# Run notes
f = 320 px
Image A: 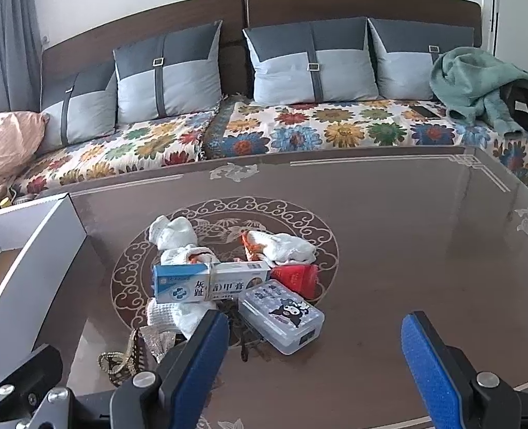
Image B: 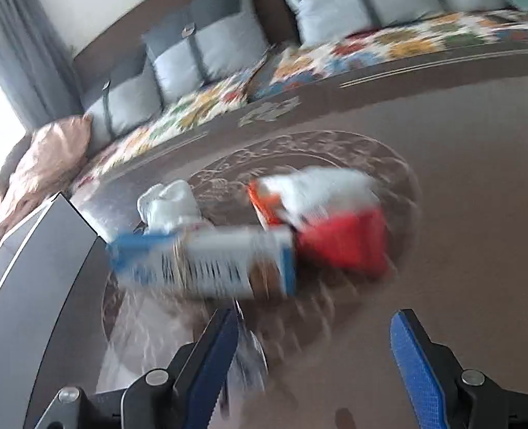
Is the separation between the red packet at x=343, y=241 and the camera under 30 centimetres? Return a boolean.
True

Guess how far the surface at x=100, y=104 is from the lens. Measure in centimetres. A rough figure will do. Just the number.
142

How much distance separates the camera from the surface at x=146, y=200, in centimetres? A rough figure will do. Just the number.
35

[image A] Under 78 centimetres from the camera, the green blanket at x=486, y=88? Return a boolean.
False

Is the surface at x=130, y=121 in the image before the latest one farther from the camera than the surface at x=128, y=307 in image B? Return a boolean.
True

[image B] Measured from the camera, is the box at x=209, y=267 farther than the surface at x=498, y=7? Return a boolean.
False

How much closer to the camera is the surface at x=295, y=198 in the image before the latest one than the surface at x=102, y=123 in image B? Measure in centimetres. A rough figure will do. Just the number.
83

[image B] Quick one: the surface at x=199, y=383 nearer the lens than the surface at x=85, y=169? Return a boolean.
True

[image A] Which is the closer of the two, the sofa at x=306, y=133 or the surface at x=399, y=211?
surface at x=399, y=211

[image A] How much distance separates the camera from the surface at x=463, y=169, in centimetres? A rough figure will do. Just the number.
63

